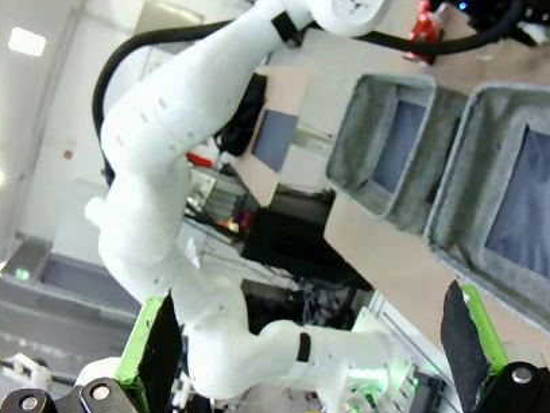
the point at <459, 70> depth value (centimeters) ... 74
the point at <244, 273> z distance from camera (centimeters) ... 314
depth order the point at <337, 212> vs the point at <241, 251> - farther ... point at <241, 251>
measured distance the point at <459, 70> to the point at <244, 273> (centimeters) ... 253
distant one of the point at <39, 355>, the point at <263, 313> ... point at <39, 355>
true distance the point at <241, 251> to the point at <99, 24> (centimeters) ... 447
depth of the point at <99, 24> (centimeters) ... 532
